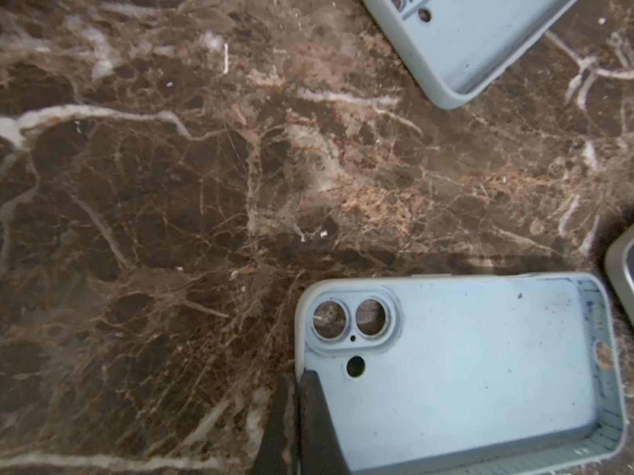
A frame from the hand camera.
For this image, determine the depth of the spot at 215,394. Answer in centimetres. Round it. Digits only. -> 10
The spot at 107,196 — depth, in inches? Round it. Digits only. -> 4
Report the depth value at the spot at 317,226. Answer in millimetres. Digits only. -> 113
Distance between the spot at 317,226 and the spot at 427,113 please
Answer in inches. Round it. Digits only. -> 3
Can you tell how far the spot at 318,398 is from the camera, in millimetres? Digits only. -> 79
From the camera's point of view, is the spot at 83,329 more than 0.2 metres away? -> No.
